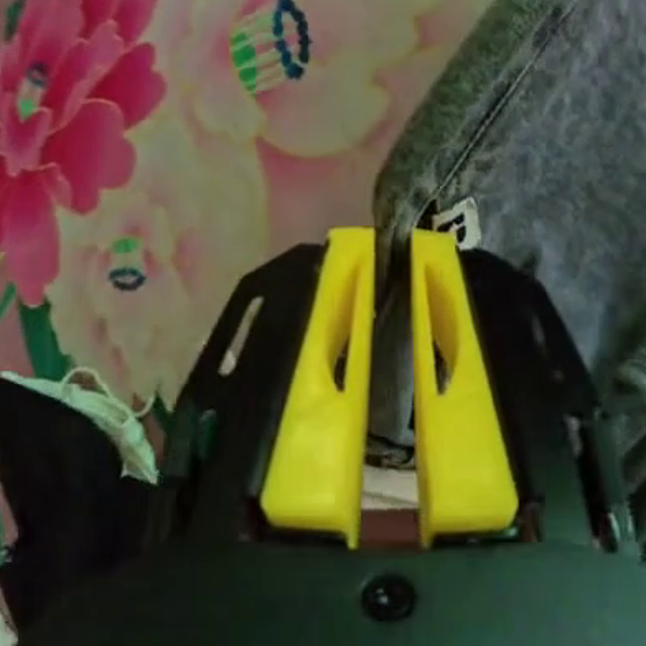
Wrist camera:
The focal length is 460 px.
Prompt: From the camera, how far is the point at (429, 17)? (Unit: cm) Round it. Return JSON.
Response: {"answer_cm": 45}

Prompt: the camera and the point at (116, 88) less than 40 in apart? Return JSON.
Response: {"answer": true}

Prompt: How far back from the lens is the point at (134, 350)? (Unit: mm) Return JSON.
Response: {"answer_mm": 704}

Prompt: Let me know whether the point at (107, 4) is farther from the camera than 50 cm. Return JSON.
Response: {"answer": true}

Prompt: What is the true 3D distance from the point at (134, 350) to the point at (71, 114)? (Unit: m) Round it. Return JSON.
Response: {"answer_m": 0.48}

